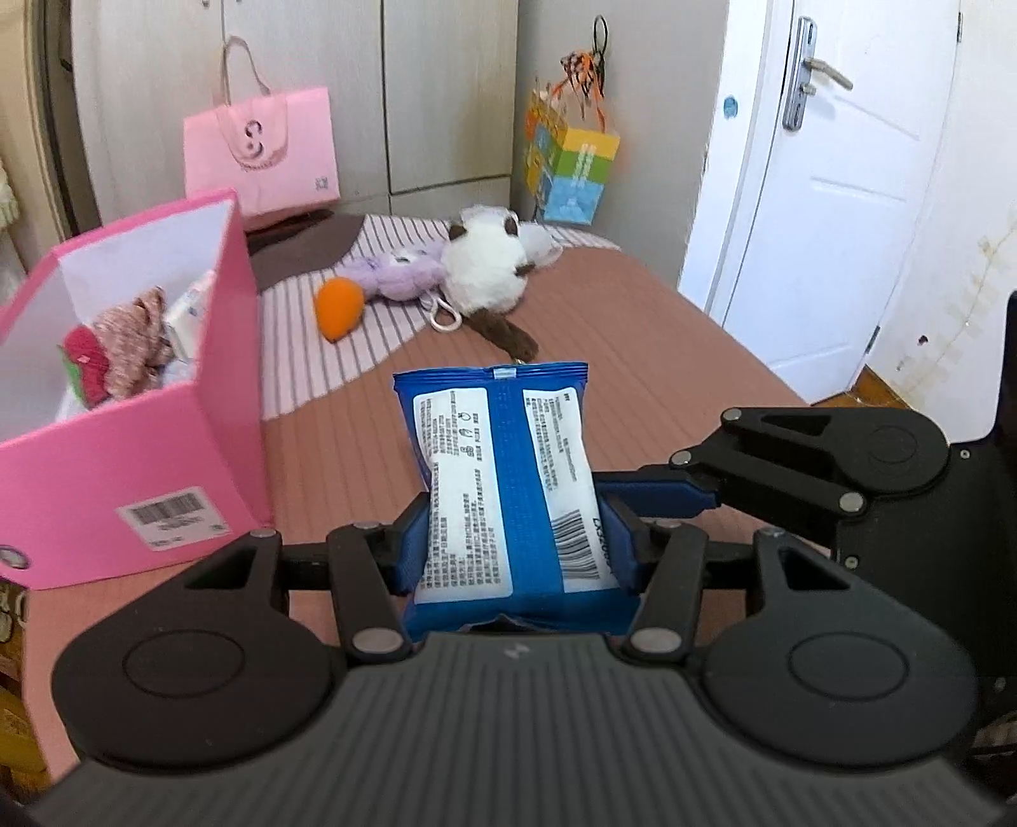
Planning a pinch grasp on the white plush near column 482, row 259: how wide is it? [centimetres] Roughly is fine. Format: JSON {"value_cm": 6}
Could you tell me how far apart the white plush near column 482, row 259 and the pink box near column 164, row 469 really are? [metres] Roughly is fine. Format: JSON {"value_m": 0.27}
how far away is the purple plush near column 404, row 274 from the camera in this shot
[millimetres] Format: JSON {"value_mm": 369}
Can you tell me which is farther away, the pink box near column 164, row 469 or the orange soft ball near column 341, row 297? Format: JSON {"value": "orange soft ball"}
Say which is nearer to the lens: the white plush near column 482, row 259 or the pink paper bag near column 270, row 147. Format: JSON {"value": "white plush"}
